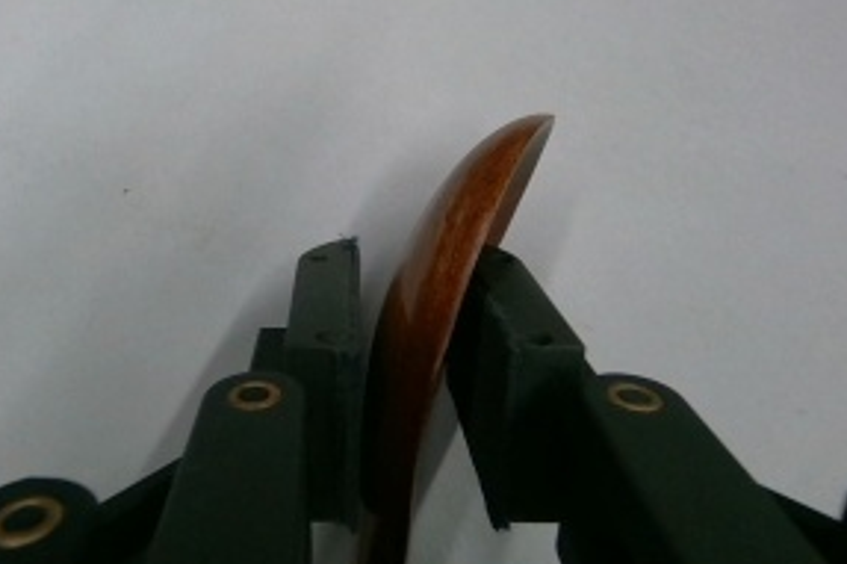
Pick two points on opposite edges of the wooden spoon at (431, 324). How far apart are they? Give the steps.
Physical size ≈ 5.8 cm
Opposite edges: (360, 544), (493, 134)
Apparent size = √((493 − 360)² + (544 − 134)²) = 431 px
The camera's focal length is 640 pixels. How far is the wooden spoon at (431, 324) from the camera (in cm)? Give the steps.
Depth = focal length × physical size ÷ apparent size = 640 × 5.8 ÷ 431 = 8.6 cm
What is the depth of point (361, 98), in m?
0.133
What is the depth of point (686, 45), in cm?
14.7
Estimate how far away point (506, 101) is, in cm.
13.6
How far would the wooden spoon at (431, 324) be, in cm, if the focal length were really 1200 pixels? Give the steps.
Depth = focal length × physical size ÷ apparent size = 1200 × 5.8 ÷ 431 = 16.1 cm
